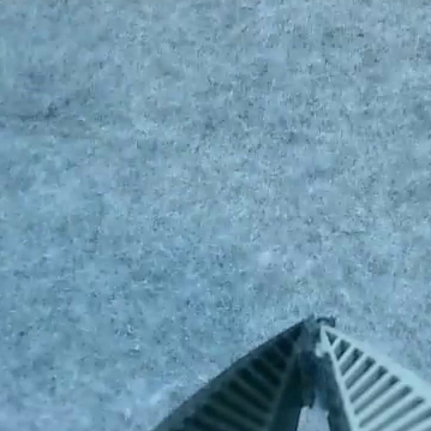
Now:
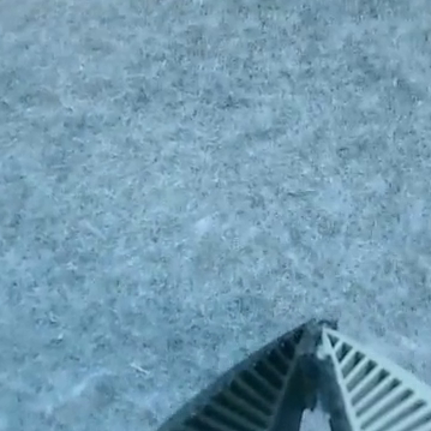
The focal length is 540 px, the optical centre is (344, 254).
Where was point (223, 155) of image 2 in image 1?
[285, 190]
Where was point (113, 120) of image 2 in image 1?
[183, 146]
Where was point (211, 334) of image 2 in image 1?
hidden
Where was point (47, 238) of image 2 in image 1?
[123, 255]
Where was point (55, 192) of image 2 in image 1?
[130, 212]
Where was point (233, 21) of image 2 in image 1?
[298, 56]
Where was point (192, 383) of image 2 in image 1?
hidden
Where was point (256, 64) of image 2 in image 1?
[317, 101]
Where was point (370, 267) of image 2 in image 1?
[413, 306]
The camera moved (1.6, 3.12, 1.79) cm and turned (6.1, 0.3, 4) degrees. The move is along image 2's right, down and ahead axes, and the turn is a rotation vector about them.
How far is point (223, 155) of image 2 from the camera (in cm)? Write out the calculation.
In image 1: (285, 190)
Lens distortion: small
Corrected for the turn = (285, 190) rotated by (-6.1, -0.3, -4) degrees = (280, 252)
Disparity in y = 252 - 155 = 97 px
Pixels from centre = 252 - 254 = -2 px
Depth = (focal length * move down - pixels from centre * move ahead) / disparity = (540 * 3.12 - (-2) * 1.79) / 97 = (1684.8 - (-3.58)) / 97 = 1688.38 / 97 = 17.4 cm
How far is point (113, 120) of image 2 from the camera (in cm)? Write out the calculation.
In image 1: (183, 146)
Lens distortion: small
Corrected for the turn = (183, 146) rotated by (-6.1, -0.3, -4) degrees = (177, 216)
Disparity in y = 216 - 120 = 96 px
Pixels from centre = 216 - 254 = -38 px
Depth = (focal length * move down - pixels from centre * move ahead) / disparity = (540 * 3.12 - (-38) * 1.79) / 96 = (1684.8 - (-68.02)) / 96 = 1752.82 / 96 = 18.3 cm
